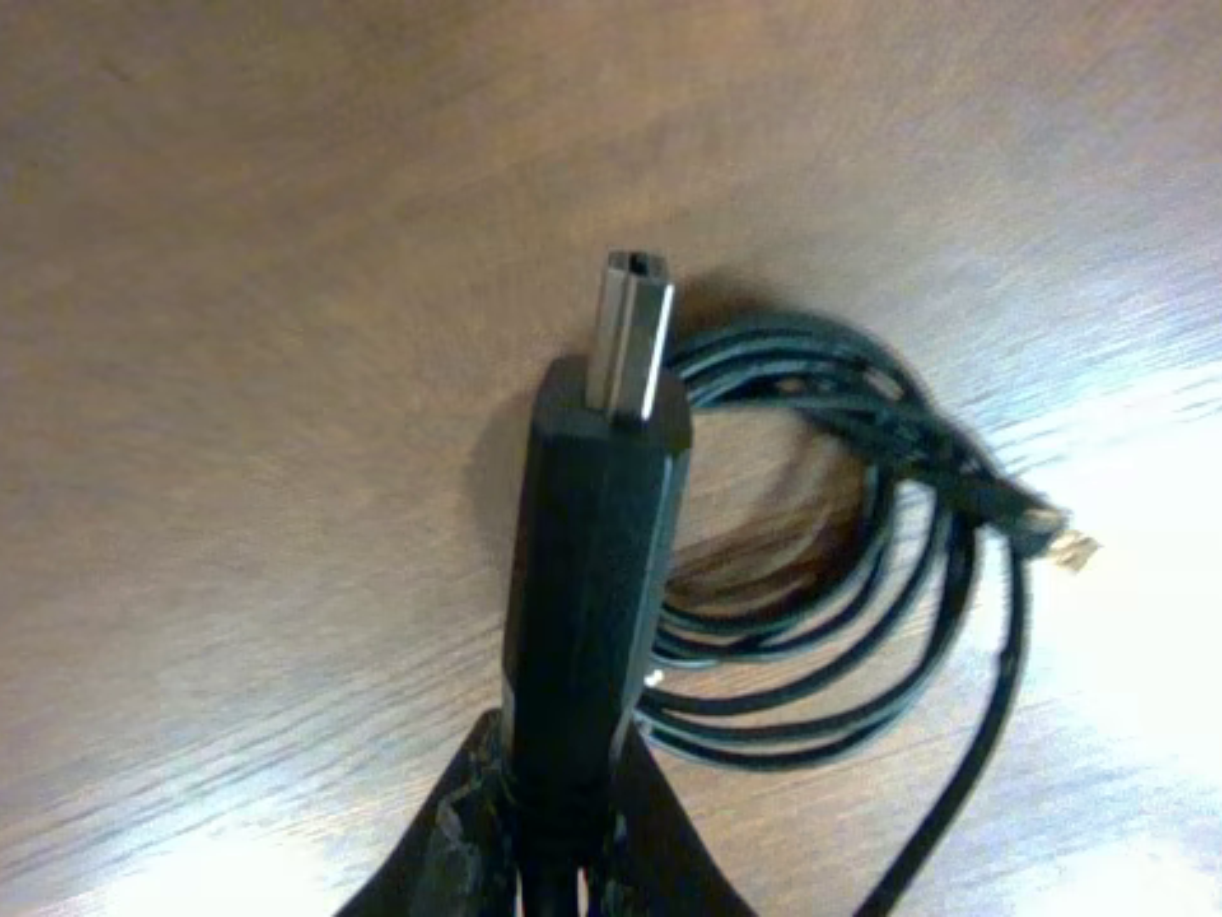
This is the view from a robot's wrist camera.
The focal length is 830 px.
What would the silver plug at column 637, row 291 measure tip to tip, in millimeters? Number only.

13

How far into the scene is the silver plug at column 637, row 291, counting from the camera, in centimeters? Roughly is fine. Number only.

6

